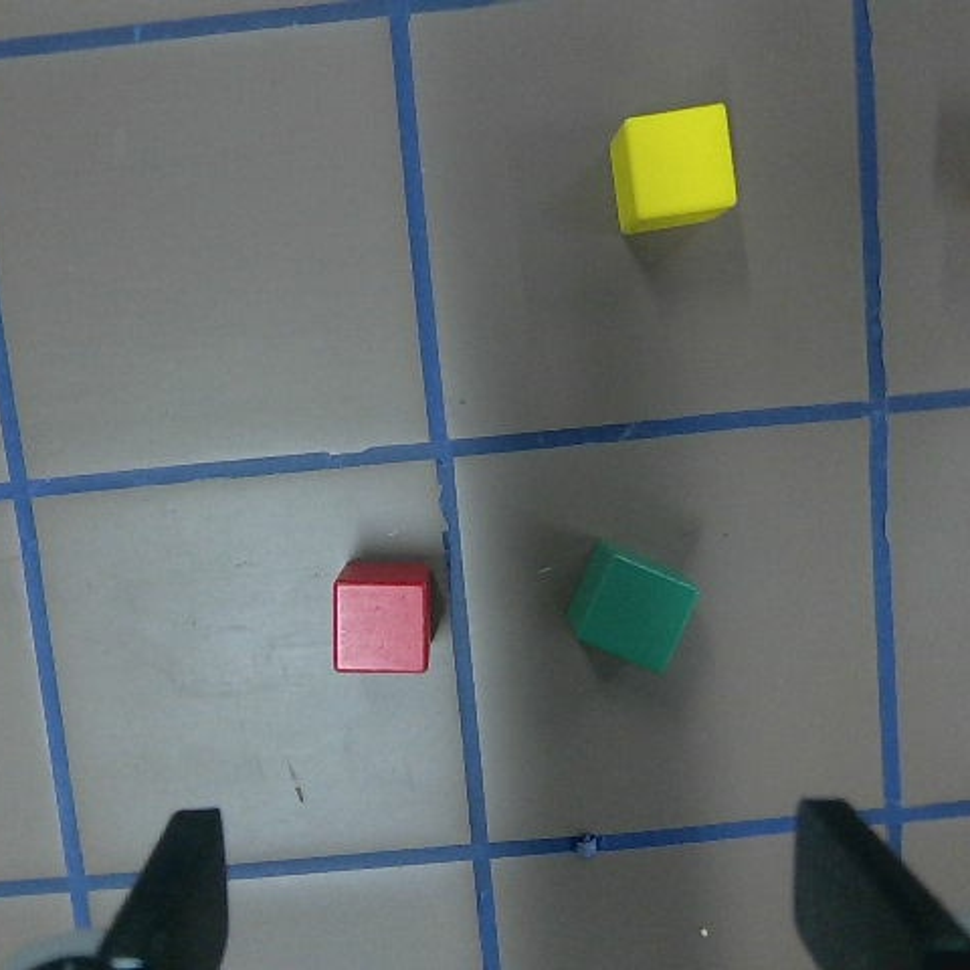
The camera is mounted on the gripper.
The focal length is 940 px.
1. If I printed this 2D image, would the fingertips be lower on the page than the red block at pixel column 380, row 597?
Yes.
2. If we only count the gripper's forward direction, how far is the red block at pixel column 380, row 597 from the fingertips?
The red block at pixel column 380, row 597 is 12.5 in ahead.
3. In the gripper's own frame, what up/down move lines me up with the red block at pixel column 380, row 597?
Go 1.3 in down.
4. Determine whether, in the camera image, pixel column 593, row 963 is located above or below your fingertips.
Pixel column 593, row 963 appears below the fingertips in the camera image.
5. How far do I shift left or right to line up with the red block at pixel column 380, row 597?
About 1.6 in left.
